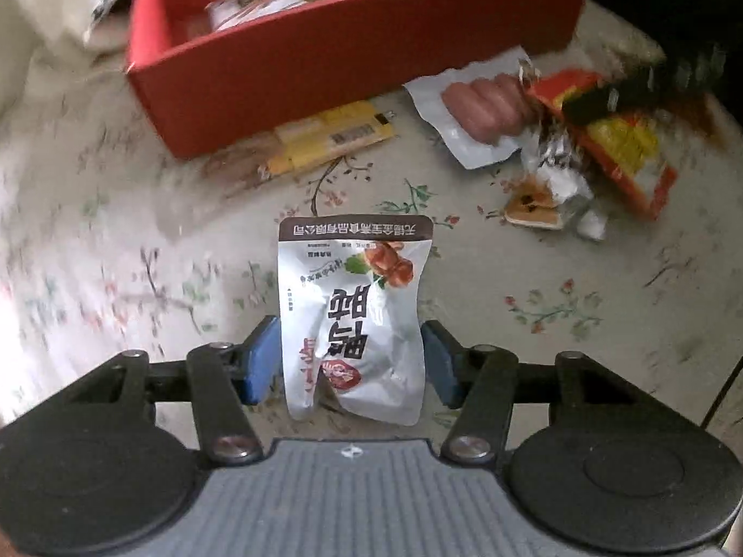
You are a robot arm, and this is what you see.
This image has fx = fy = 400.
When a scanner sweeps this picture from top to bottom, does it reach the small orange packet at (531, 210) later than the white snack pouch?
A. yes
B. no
B.
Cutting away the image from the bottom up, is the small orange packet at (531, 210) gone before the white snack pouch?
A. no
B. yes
A.
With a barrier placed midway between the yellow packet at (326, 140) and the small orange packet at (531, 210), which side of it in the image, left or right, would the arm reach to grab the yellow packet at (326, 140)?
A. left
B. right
A.
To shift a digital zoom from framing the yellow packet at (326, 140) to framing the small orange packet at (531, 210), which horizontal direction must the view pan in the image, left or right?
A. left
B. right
B.
